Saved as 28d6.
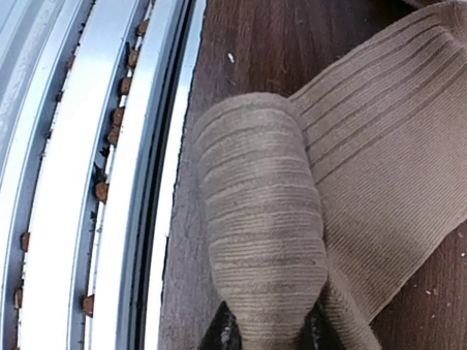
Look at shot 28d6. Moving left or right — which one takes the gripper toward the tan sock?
right
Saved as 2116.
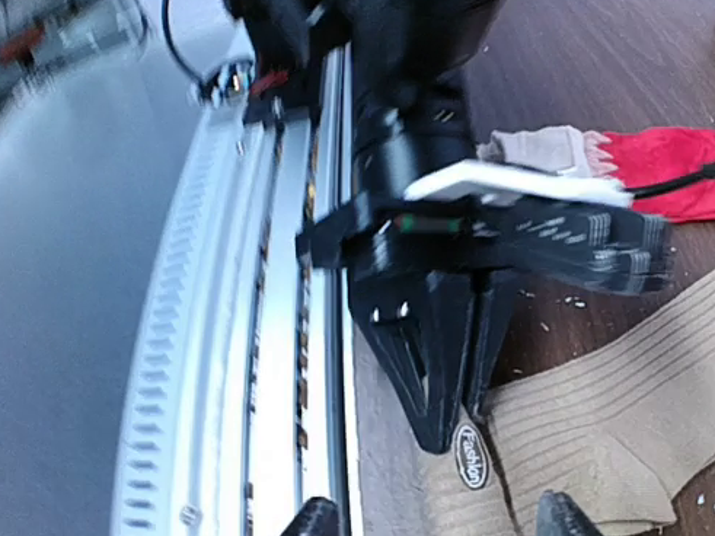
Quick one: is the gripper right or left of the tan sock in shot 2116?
left
